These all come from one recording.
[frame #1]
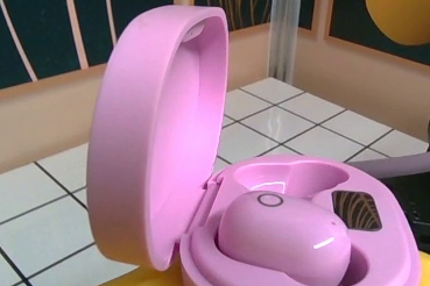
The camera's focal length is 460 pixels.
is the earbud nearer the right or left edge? Right.
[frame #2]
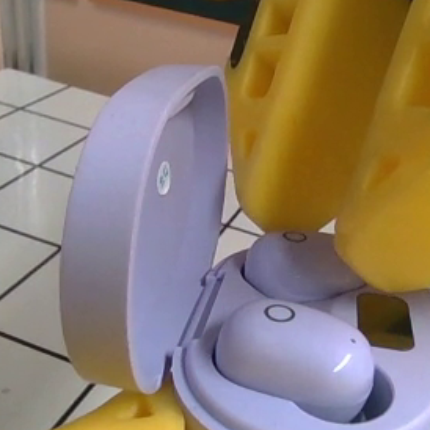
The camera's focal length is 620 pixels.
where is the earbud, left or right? Right.
